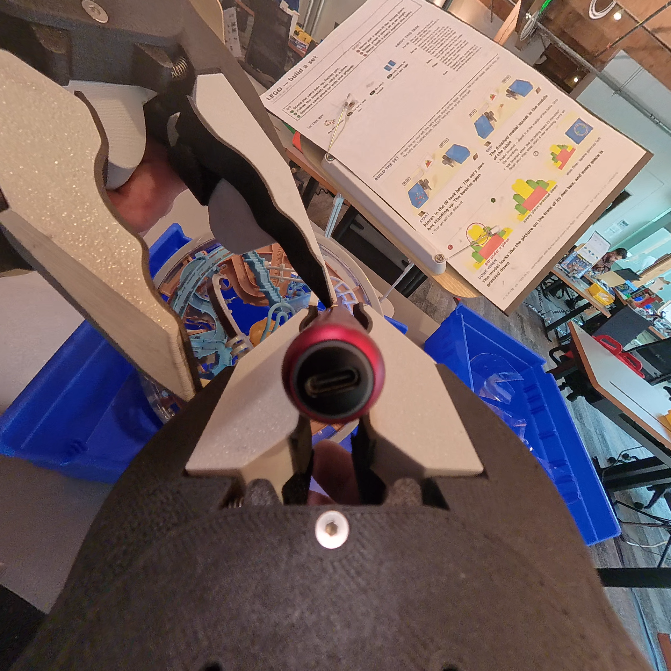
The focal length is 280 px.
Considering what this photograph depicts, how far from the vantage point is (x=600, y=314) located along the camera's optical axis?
4.287m

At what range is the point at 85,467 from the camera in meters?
0.166

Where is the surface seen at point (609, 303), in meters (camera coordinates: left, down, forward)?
(-3.548, -0.414, 3.643)

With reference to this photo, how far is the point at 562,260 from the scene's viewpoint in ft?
12.459

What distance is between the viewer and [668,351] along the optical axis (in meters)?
3.161

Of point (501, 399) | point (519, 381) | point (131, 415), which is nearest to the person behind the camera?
point (131, 415)

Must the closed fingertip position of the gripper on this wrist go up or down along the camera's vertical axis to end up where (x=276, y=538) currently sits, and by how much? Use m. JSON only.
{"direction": "down", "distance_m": 0.050}

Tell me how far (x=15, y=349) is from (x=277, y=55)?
14.196ft

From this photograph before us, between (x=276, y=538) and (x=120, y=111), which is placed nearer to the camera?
(x=276, y=538)

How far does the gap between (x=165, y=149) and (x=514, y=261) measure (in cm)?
37.6

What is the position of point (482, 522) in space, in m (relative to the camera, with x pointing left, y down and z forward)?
(-0.028, 0.036, 0.054)

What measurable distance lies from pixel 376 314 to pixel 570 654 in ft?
0.334

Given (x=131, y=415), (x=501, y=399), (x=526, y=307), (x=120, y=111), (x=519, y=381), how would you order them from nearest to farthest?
(x=120, y=111), (x=131, y=415), (x=501, y=399), (x=519, y=381), (x=526, y=307)

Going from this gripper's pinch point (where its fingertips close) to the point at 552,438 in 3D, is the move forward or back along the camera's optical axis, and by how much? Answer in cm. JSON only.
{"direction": "forward", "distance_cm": 28.3}

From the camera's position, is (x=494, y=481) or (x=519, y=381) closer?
(x=494, y=481)

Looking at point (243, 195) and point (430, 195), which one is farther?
point (430, 195)

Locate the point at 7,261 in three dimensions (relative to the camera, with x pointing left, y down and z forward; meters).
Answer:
(0.096, -0.022, 0.082)

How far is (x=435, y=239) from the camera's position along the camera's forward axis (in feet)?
1.157

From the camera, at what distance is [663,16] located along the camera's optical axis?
3825 millimetres

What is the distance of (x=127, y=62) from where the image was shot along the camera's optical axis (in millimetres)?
96

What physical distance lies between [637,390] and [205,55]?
281.5 cm

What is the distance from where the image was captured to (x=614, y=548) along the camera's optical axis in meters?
1.976

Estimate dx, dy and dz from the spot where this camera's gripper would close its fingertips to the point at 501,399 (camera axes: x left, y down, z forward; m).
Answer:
(-0.288, 0.126, 0.338)

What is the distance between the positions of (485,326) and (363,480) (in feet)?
1.572

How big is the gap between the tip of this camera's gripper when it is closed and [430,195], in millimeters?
286

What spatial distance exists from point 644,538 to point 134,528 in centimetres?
360.8

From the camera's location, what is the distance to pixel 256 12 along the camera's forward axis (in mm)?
3036
